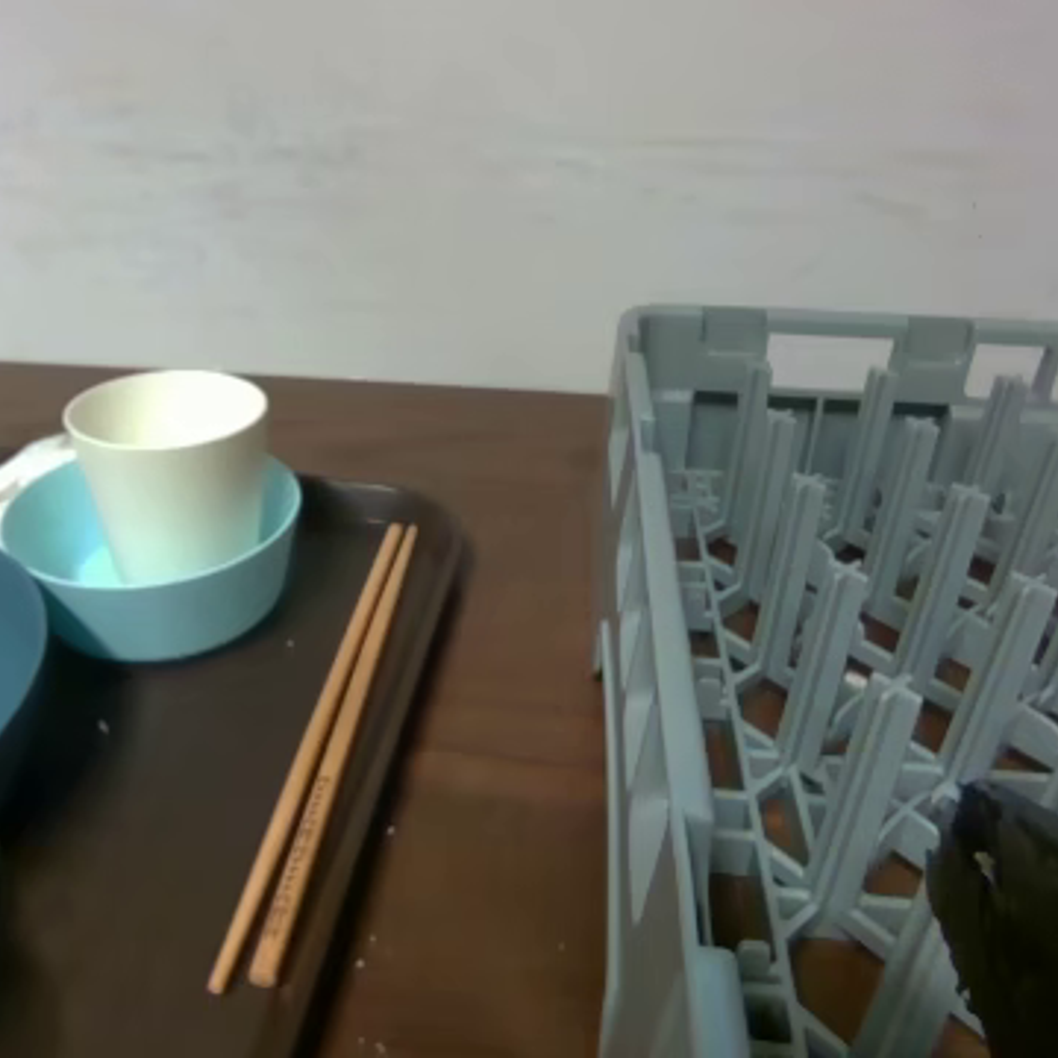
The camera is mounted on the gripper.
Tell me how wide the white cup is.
2.5 inches.
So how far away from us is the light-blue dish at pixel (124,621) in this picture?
13.8 inches.
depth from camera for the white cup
14.1 inches.
